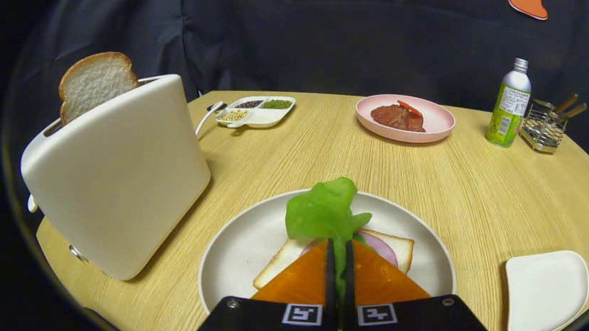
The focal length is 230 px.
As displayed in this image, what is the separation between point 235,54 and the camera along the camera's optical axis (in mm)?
809

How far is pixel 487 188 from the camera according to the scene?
24.0cm

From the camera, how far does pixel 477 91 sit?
51.1 cm

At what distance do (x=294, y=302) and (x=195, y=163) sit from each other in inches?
9.10

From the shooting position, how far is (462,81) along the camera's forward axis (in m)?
0.516

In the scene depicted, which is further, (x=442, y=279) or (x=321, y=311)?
(x=442, y=279)

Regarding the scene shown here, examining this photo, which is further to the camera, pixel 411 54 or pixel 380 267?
pixel 411 54

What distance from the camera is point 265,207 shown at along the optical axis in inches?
8.66

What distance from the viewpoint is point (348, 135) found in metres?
0.412

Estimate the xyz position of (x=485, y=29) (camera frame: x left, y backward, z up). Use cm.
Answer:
(-51.7, -37.2, 44.6)

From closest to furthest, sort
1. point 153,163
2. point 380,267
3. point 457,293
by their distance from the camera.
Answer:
point 380,267, point 457,293, point 153,163

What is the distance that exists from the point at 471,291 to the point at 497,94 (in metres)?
0.699

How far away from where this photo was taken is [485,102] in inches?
20.35

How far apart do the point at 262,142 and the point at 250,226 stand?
0.759 ft

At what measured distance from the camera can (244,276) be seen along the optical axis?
0.175 meters

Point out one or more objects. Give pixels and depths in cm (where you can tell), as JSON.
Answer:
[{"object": "wire rack", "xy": [546, 125]}, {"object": "white toaster", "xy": [120, 172]}, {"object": "round white plate", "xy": [237, 242], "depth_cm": 20.0}, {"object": "round wooden table", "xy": [484, 189], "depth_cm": 24.1}, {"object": "small white tray", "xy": [546, 293]}, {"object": "green bottle", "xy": [510, 105], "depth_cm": 27.1}]

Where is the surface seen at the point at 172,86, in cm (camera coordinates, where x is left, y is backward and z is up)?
(13.1, -20.4, 8.8)

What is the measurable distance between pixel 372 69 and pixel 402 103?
29.1 cm
